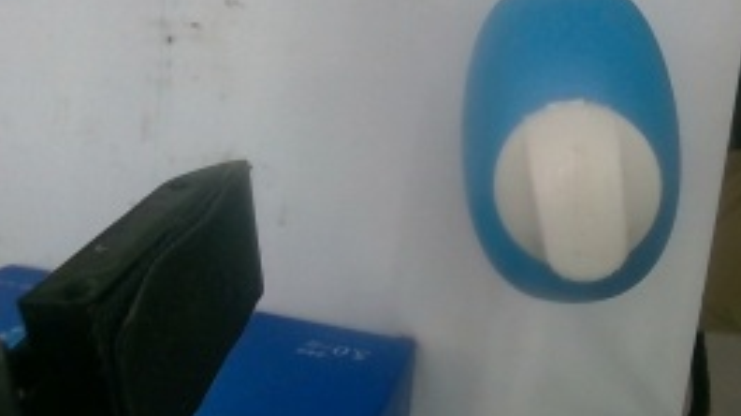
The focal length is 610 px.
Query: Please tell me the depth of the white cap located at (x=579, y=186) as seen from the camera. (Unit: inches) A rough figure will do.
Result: It's 4 inches away.
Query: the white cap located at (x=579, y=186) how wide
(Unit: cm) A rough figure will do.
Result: That'd be about 3 centimetres.
